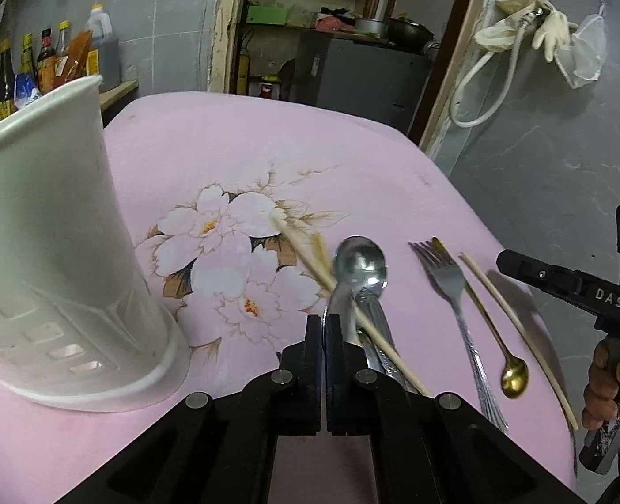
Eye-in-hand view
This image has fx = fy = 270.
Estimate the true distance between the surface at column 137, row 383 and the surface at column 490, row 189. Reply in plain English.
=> Taking depth into account, the surface at column 137, row 383 and the surface at column 490, row 189 are 0.932 m apart.
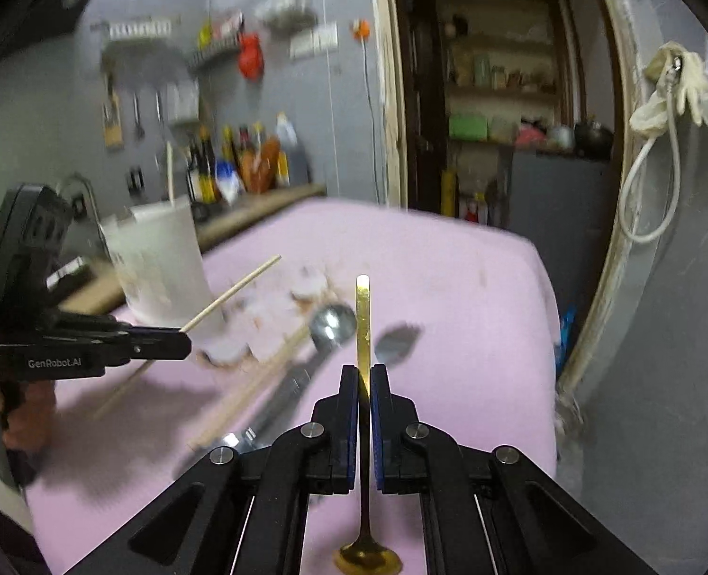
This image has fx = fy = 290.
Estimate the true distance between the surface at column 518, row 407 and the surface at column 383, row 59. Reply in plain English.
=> Taking depth into account, the surface at column 518, row 407 and the surface at column 383, row 59 are 0.870 m apart.
